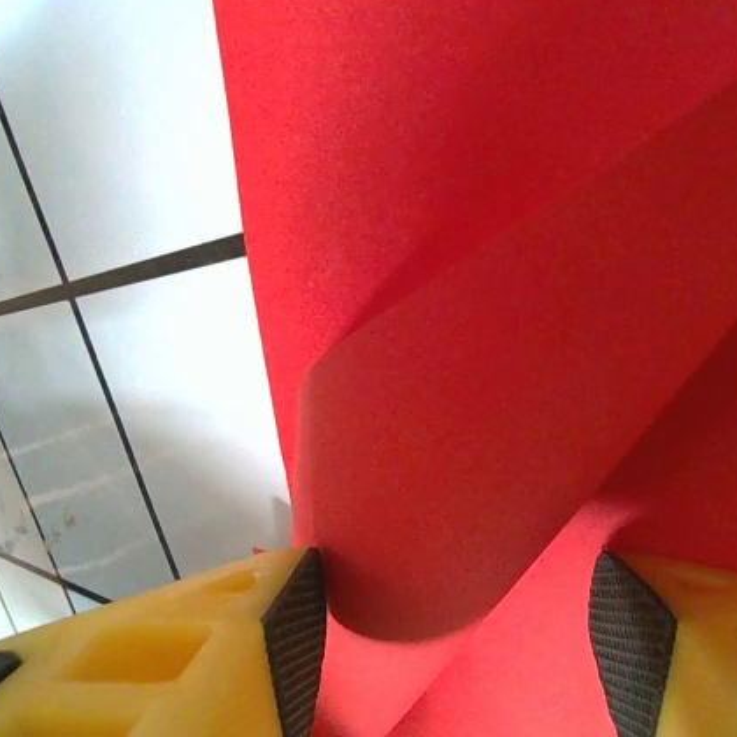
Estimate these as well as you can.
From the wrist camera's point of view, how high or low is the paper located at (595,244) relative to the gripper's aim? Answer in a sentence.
Looking through the wrist camera, the vertical separation between the gripper's forward line and the paper located at (595,244) is 4.8 centimetres up.
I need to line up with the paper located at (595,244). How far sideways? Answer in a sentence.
The lateral move that lines the hand up with the paper located at (595,244) is 1.2 centimetres right.
